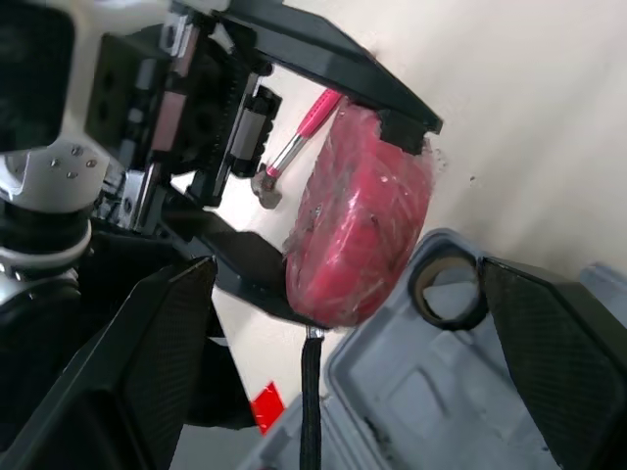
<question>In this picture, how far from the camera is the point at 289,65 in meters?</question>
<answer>0.112 m</answer>
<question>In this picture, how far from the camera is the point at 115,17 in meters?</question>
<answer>0.134 m</answer>
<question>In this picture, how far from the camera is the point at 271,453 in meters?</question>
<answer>0.246 m</answer>
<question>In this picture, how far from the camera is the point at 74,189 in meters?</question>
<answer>0.228 m</answer>
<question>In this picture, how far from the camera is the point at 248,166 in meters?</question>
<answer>0.160 m</answer>
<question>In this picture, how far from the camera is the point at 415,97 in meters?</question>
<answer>0.092 m</answer>
